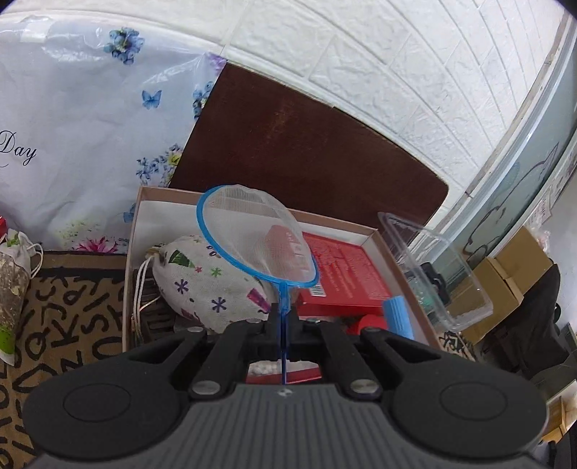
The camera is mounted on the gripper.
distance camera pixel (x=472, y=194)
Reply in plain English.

It's roughly 60.8cm from the lens.

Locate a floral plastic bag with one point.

(x=90, y=126)

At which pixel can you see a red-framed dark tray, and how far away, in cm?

There isn't a red-framed dark tray in this view.

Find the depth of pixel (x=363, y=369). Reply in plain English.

6.6cm.

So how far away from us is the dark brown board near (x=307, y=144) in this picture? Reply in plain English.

Looks like 28.7cm.

